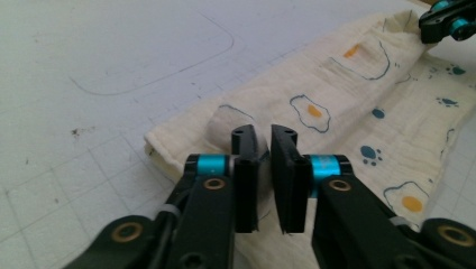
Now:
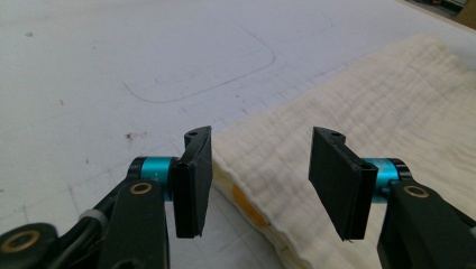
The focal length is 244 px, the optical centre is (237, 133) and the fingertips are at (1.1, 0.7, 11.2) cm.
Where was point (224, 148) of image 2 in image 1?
[170, 139]
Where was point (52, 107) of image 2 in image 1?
out of view
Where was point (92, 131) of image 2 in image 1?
[34, 130]
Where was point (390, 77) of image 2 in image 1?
[343, 56]
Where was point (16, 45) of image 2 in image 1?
out of view
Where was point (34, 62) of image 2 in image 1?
out of view
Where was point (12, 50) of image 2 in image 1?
out of view
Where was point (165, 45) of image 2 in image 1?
[117, 35]
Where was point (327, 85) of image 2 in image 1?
[281, 67]
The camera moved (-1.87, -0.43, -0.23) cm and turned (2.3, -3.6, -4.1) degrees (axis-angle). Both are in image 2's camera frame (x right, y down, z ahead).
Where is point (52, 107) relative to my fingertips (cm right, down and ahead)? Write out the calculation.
Match in image 1: out of view, so can't triangulate
Depth by eye ≈ 16.1 cm
Right of the camera ≈ -12.4 cm
Down from the camera ≈ -1.8 cm
From the fingertips = (right, down, depth) - fingertips = (-12.4, -1.8, 16.1) - (1.1, 0.7, 11.2) = (-13.5, -2.5, 4.9) cm
Between the fingers? no
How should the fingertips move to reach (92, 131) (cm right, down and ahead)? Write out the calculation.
Match in image 1: (34, 130)
Lens distortion: small
With the camera's turn undone = (34, 130) rotated by (-2.3, 3.6, 4.1) degrees = (59, 126)
Disparity in x = 59 - 92 = -33 px
Pixels from centre = 59 - 237 = -178 px
Depth = (focal length × move right - pixels from centre × move ahead) / disparity = (244 × (-1.87) - (-178) × (-0.23)) / (-33) = (-456.28 - 40.94) / (-33) = -497.22 / (-33) = 15.1 cm
Right of the camera = (x - centre x) × depth / focal length = (92 - 237) × 15.1 / 244 = -9.0 cm
Down from the camera = (y - centre y) × depth / focal length = (131 - 133) × 15.1 / 244 = -0.1 cm
From the fingertips = (right, down, depth) - fingertips = (-9.0, -0.1, 15.1) - (1.1, 0.7, 11.2) = (-10.1, -0.8, 3.9) cm
Between the fingers? no
